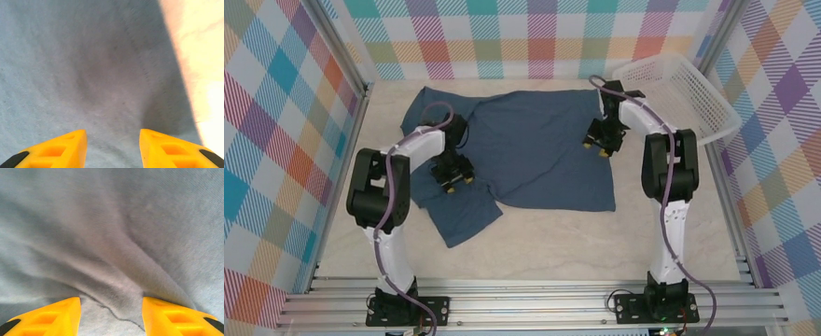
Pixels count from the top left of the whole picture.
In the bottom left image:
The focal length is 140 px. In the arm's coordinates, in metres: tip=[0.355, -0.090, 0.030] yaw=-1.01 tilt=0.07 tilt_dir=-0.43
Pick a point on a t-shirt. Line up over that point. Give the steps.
T-shirt: pixel (112, 238)
Going straight down, the gripper lands at: (110, 295)
Offset right in the picture ≈ 0.002 m
Offset up in the picture ≈ 0.044 m
Picture right, in the arm's axes = (cos(yaw), sin(yaw)) = (cos(-1.01), sin(-1.01)) = (0.532, -0.847)
Picture up, in the arm's axes = (-sin(yaw), cos(yaw)) = (0.847, 0.532)
Move = offset right * picture right + offset up * picture up = 0.002 * (0.532, -0.847) + 0.044 * (0.847, 0.532) = (0.038, 0.022) m
Target = tip + move = (0.355, -0.090) + (0.038, 0.022) = (0.393, -0.068) m
Distance to move = sqrt(0.038^2 + 0.022^2) = 0.044 m
Lined up already (within 0.02 m)? 0.044 >= 0.02, so no
